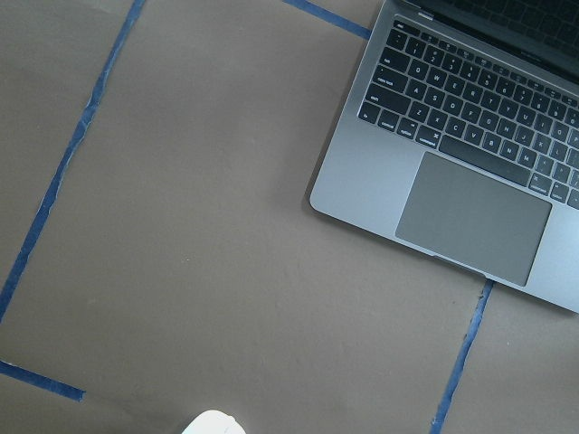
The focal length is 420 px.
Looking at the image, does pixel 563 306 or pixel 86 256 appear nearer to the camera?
pixel 86 256

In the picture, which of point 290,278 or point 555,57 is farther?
point 555,57

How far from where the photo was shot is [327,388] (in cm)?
38.0

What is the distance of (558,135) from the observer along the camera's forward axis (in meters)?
0.406

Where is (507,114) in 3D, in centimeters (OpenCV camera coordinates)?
(20.8, -10.1, 40.2)

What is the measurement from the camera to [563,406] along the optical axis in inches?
15.89

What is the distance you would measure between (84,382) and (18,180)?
18.1 cm

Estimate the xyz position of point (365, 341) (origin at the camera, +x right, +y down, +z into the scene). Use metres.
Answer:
(0.069, 0.112, 0.385)

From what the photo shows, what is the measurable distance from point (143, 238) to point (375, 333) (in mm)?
226

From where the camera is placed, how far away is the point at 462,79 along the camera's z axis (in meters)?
0.399

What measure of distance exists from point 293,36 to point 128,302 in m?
0.281

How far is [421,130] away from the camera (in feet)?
1.288

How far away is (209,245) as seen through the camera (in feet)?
1.226

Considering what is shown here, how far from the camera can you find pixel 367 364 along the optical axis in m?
0.385

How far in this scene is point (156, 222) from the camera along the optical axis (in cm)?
37.0

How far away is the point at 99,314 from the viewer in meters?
0.361

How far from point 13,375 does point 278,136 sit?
12.04 inches

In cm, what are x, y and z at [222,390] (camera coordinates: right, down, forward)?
(-6.0, 15.0, 37.0)

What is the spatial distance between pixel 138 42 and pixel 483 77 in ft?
1.052

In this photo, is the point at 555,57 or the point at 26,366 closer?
the point at 26,366

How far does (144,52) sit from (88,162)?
4.29 inches
